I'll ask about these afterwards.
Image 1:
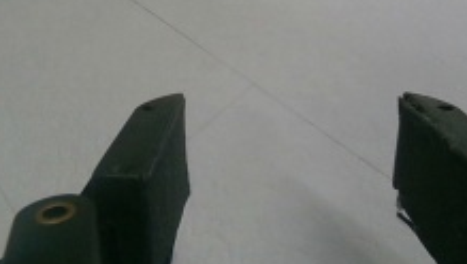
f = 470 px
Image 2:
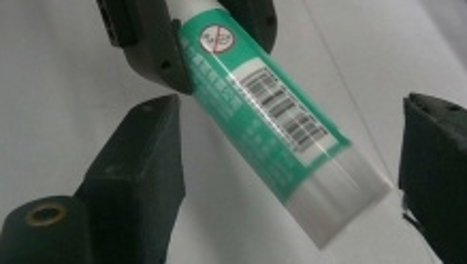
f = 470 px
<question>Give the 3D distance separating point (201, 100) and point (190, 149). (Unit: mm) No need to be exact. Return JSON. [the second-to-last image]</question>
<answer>{"estimate_mm": 22}</answer>
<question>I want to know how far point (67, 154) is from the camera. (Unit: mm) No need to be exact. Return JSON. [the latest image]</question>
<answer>{"estimate_mm": 173}</answer>
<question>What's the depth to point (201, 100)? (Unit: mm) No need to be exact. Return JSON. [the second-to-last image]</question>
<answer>{"estimate_mm": 177}</answer>
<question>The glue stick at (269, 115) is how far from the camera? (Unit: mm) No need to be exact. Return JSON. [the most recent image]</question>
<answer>{"estimate_mm": 118}</answer>
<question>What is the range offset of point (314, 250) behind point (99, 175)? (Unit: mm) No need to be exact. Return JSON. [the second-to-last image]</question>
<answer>{"estimate_mm": 63}</answer>
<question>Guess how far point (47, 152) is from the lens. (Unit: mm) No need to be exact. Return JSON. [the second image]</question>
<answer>{"estimate_mm": 172}</answer>
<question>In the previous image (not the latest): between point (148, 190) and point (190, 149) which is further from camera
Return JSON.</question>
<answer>{"estimate": "point (190, 149)"}</answer>
